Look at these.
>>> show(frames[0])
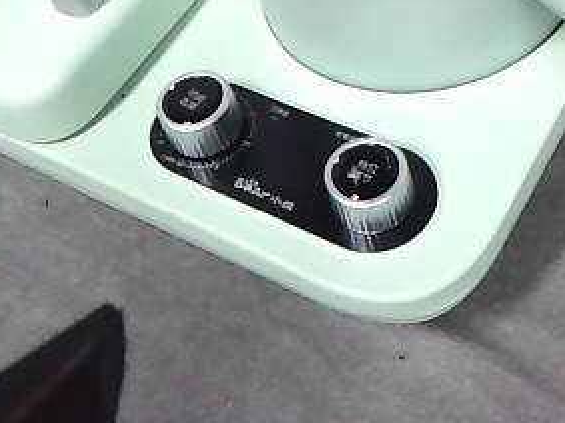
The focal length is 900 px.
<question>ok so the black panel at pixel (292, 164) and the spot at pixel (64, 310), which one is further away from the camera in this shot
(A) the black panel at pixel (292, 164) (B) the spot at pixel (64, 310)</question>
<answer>(B) the spot at pixel (64, 310)</answer>
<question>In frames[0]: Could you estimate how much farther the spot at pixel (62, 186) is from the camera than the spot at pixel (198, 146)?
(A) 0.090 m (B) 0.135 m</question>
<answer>(A) 0.090 m</answer>
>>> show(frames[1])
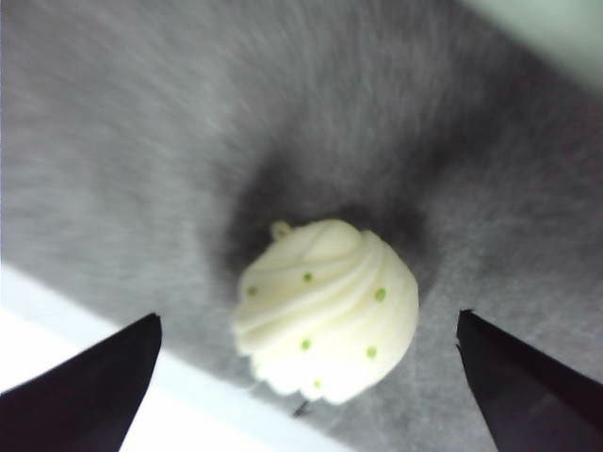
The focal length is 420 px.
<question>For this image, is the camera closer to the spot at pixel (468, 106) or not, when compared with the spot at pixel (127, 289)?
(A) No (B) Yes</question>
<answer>(B) Yes</answer>
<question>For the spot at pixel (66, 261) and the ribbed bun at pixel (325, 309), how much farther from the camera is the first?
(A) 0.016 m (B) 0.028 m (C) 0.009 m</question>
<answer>(B) 0.028 m</answer>
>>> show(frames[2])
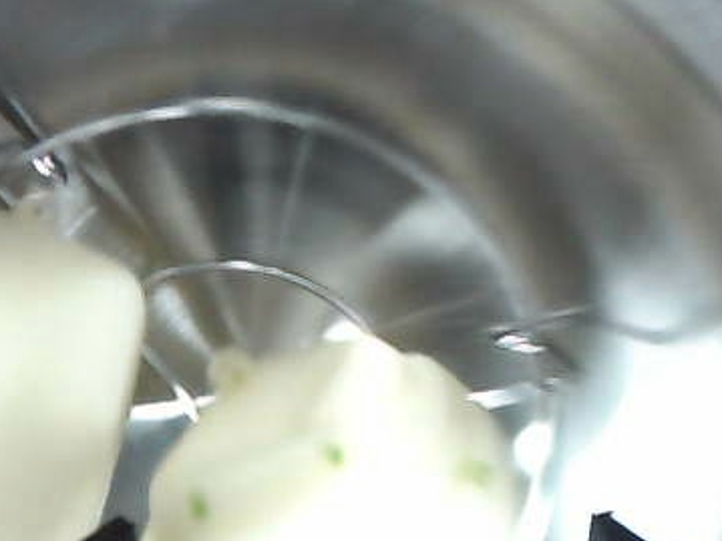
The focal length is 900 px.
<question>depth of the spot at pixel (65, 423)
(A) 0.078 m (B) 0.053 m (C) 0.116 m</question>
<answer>(C) 0.116 m</answer>
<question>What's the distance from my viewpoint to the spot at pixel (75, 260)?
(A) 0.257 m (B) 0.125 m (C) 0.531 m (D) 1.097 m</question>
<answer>(B) 0.125 m</answer>
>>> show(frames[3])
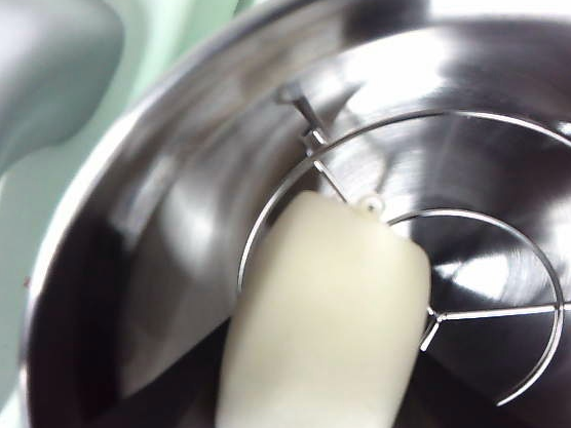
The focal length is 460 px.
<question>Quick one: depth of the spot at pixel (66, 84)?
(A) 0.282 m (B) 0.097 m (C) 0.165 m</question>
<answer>(B) 0.097 m</answer>
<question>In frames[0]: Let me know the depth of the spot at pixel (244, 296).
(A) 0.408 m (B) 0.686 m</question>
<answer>(A) 0.408 m</answer>
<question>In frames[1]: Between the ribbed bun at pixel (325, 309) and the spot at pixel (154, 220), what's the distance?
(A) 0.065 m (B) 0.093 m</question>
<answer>(A) 0.065 m</answer>
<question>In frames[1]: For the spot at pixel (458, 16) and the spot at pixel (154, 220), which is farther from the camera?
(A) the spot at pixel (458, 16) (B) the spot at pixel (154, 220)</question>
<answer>(B) the spot at pixel (154, 220)</answer>
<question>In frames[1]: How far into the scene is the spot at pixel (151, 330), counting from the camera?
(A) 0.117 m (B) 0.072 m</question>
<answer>(A) 0.117 m</answer>
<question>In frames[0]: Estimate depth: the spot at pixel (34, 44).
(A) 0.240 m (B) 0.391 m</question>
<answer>(B) 0.391 m</answer>
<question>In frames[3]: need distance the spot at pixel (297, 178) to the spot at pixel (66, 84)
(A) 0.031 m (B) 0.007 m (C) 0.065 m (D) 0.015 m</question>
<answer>(C) 0.065 m</answer>
